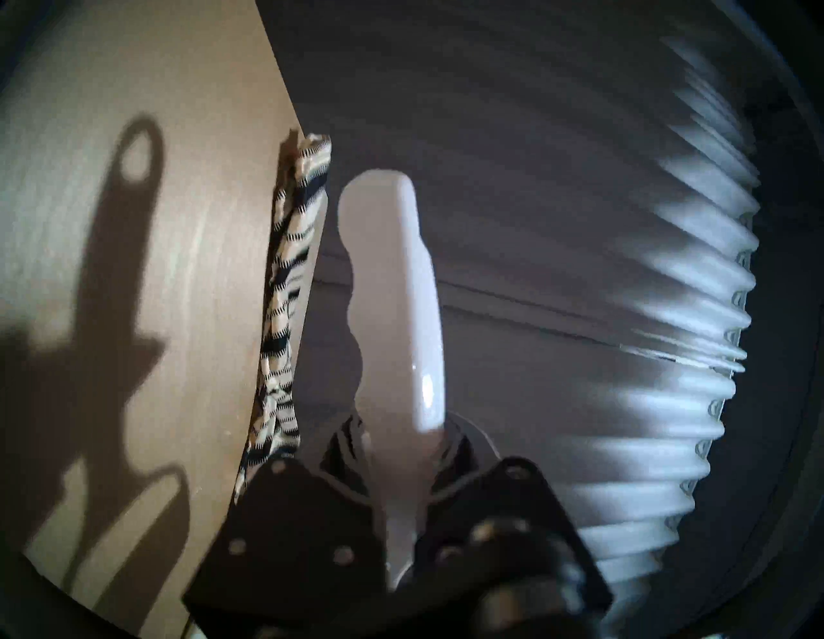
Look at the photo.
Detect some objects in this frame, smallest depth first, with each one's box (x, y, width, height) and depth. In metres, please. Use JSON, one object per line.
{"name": "zebra striped cloth", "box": [234, 135, 97, 368], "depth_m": 0.220}
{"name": "white pleated curtain", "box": [425, 21, 333, 606], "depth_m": 1.175}

